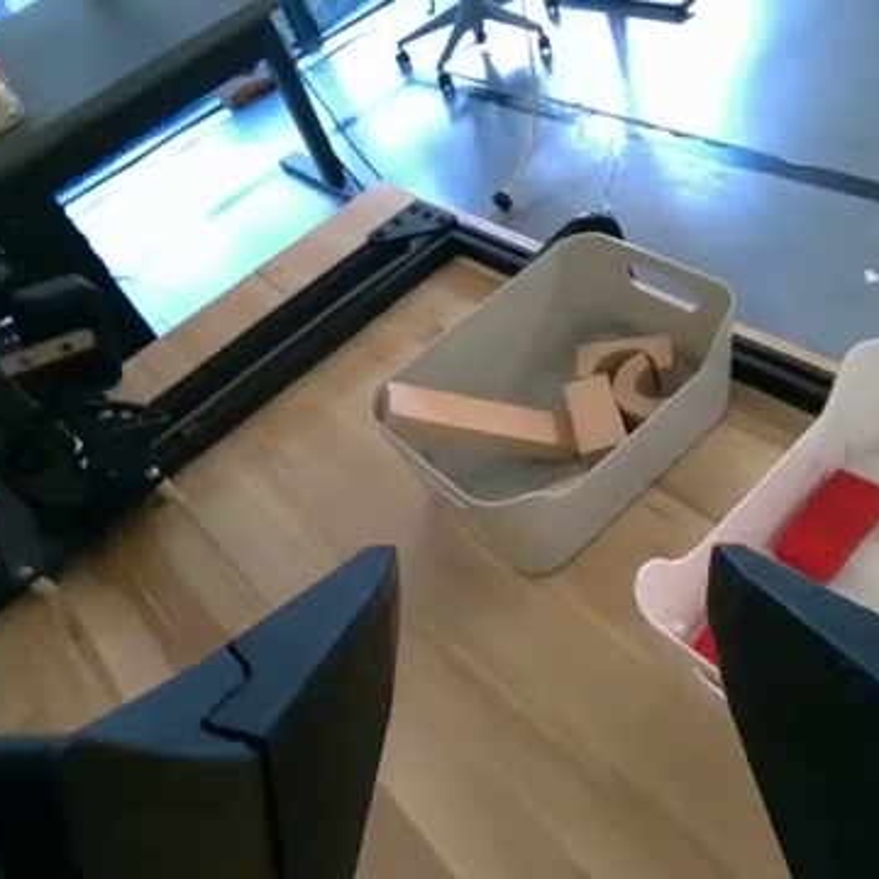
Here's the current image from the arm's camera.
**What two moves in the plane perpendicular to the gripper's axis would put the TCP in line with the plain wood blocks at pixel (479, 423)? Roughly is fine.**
left: 2 centimetres / down: 11 centimetres

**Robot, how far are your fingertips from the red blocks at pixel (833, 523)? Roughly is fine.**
35 centimetres

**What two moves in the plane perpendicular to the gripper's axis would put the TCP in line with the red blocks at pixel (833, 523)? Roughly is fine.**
right: 17 centimetres / down: 13 centimetres

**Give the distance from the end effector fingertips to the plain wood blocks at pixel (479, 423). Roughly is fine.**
38 centimetres

